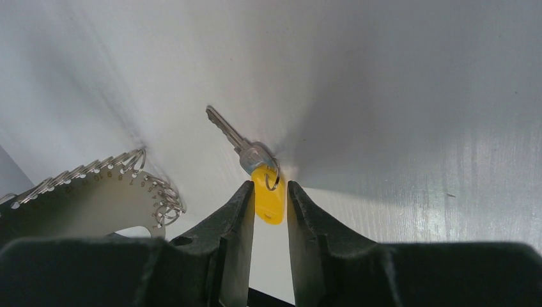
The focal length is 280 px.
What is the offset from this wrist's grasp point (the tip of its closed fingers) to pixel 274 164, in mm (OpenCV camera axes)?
(2, -11, 2)

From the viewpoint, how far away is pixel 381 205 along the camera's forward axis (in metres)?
0.132

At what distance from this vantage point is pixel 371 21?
0.301 ft

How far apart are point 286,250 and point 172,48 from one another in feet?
0.498

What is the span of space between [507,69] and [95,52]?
226 mm

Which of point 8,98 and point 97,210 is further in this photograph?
point 8,98

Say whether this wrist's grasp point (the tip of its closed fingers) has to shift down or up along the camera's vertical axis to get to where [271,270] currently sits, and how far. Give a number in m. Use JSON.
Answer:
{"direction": "down", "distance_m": 0.080}

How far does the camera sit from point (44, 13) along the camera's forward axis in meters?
0.197

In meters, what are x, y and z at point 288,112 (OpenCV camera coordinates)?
(0.007, -0.020, 0.130)

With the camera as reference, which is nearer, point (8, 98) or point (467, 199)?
point (467, 199)

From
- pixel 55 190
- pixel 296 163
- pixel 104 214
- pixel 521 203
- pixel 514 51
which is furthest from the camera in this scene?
pixel 104 214

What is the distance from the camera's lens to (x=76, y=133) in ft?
0.949

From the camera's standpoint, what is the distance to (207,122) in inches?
6.55

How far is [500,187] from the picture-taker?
0.099m

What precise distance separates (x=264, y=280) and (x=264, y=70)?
0.194m

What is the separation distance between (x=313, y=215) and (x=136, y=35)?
0.144 metres

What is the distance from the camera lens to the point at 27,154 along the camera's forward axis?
447 millimetres

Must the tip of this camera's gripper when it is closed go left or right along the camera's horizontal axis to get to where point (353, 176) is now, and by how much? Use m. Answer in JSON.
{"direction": "right", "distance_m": 0.040}

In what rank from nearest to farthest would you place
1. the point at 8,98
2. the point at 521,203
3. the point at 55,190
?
1. the point at 521,203
2. the point at 55,190
3. the point at 8,98

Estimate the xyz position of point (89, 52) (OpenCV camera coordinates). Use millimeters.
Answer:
(-131, -72, 194)

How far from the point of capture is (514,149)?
0.090m

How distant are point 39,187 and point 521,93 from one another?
251mm

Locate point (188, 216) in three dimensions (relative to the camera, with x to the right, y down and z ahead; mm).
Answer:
(-78, 57, 250)

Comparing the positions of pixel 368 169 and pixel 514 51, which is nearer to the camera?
pixel 514 51

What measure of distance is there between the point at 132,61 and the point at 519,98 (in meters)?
0.192

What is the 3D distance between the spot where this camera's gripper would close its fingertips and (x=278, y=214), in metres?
0.032

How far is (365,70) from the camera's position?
10.1cm
